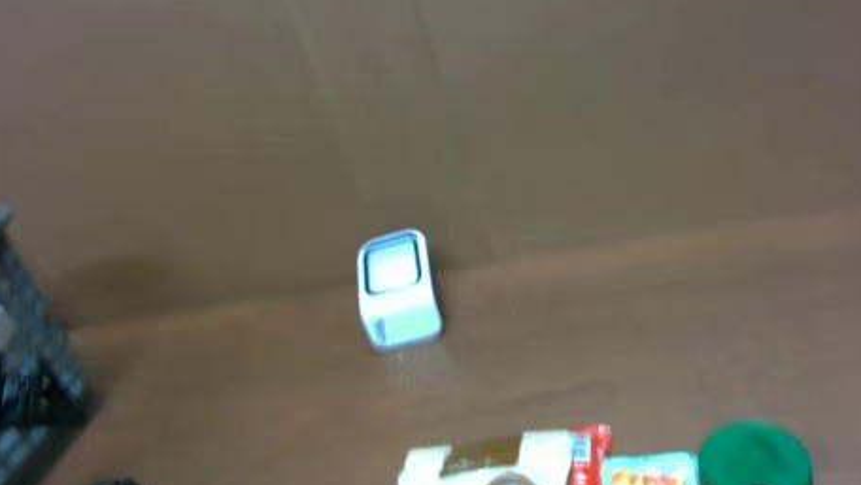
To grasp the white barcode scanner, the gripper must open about 3 inches.
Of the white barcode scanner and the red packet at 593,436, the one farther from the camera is the white barcode scanner.
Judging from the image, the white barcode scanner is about 6 inches long.
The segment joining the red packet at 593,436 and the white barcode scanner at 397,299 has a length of 11 inches.
